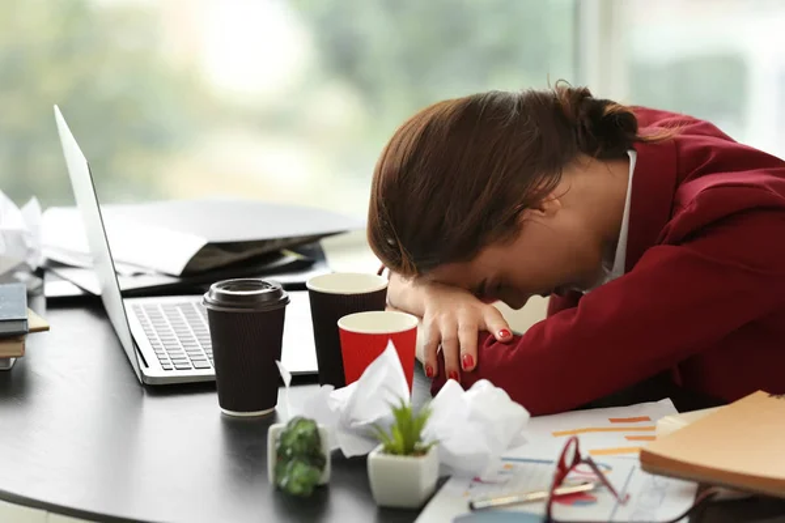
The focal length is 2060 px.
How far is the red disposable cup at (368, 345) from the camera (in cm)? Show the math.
Opposite edges: (408, 314), (409, 391)
Actual size across the view ≈ 7.4 cm
Size in the image = √((409 - 408)² + (391 - 314)²) = 77 px
Depth = focal length · actual size / size in the image = 2060 · 7.4 / 77 = 198.0 cm
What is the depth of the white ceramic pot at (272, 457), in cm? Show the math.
Opposite edges: (266, 455), (330, 455)
Actual size across the view ≈ 5.6 cm
Size in the image = 330 - 266 = 64 px
Depth = focal length · actual size / size in the image = 2060 · 5.6 / 64 = 180.2 cm
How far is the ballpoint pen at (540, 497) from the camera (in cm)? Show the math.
Opposite edges: (469, 507), (596, 485)
Actual size across the view ≈ 10.9 cm
Size in the image = √((596 - 469)² + (507 - 485)²) = 129 px
Depth = focal length · actual size / size in the image = 2060 · 10.9 / 129 = 174.1 cm
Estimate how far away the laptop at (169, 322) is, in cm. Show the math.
Opposite edges: (54, 106), (315, 372)
Actual size across the view ≈ 40.8 cm
Size in the image = √((315 - 54)² + (372 - 106)²) = 373 px
Depth = focal length · actual size / size in the image = 2060 · 40.8 / 373 = 225.3 cm
